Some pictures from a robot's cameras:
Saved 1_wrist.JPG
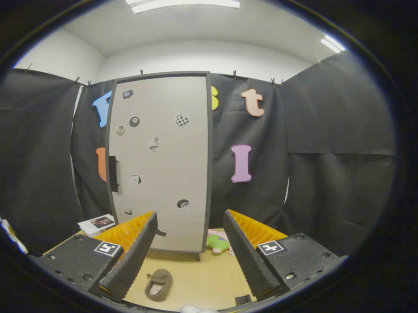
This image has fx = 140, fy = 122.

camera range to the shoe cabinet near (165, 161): 45 cm
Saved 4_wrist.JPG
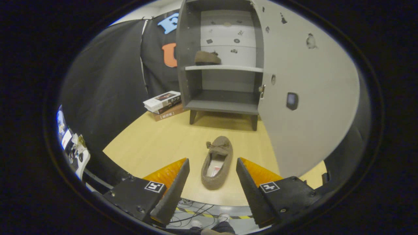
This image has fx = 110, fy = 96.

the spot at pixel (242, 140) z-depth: 48 cm
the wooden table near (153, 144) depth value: 47 cm
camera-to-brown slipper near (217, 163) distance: 36 cm
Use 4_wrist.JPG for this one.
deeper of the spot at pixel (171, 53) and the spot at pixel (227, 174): the spot at pixel (171, 53)
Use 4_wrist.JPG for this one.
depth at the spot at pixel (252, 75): 60 cm
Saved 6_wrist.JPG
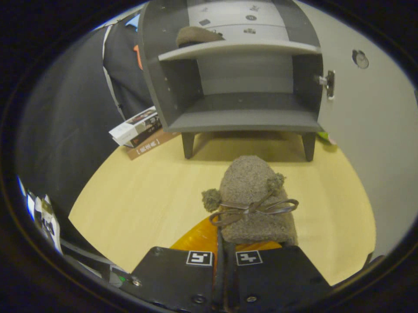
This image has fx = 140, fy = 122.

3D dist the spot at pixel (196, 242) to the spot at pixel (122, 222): 32 cm
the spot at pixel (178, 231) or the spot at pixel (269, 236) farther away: the spot at pixel (178, 231)
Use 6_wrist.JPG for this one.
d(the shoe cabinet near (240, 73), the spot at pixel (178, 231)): 57 cm
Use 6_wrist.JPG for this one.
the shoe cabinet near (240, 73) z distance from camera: 42 cm
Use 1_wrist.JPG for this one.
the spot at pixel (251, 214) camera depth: 108 cm
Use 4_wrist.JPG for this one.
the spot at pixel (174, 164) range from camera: 12 cm
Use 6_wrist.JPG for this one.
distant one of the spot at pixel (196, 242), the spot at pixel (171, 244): the spot at pixel (171, 244)
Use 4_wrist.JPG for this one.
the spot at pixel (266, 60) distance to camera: 31 cm
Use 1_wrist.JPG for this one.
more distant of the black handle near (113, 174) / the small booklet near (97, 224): the small booklet
